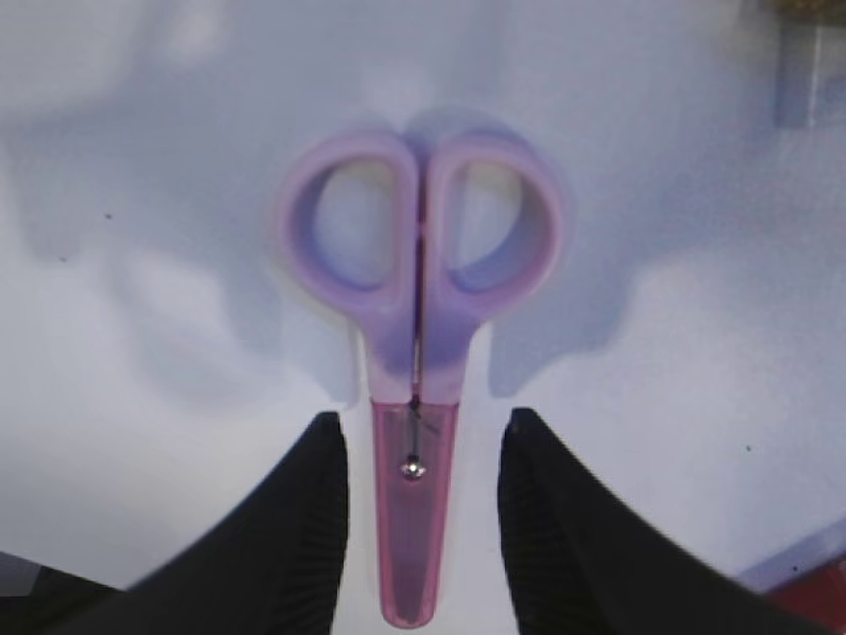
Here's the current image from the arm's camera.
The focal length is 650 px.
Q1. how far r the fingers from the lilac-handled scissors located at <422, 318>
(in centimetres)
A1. 2.2

